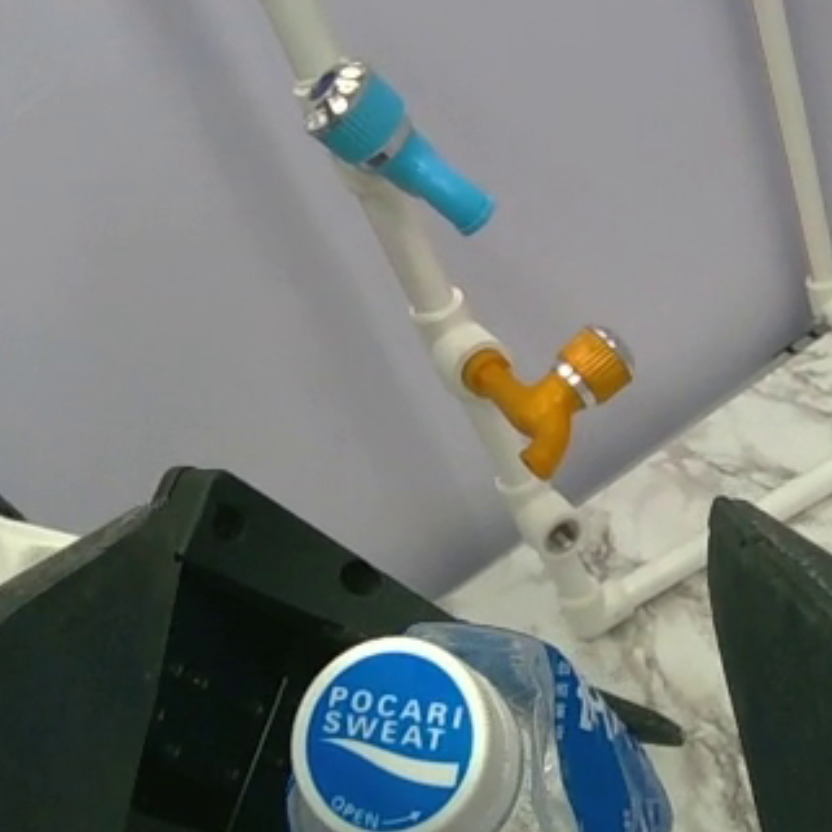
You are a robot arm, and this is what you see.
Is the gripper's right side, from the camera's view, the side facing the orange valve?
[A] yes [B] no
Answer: A
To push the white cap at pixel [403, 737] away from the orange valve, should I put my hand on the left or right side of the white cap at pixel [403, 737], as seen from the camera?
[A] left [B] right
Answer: B
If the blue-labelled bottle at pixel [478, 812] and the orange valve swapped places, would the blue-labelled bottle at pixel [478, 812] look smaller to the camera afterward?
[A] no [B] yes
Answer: B
